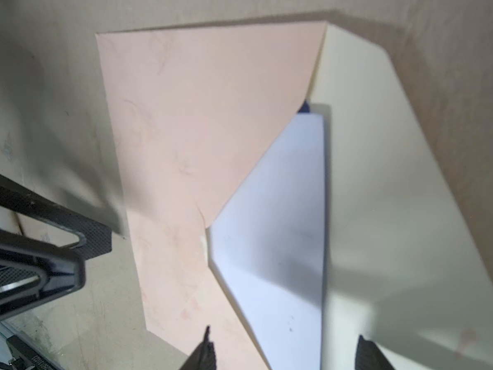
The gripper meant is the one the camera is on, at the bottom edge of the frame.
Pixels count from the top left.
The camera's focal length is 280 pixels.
**Do you need to move left to be aligned with the envelope located at column 206, row 90? Yes or no?**
yes

**Question for the scene: gripper goes 7.7 cm ahead in its facing direction — is the envelope located at column 206, row 90 still beyond it? Yes or no?**
no

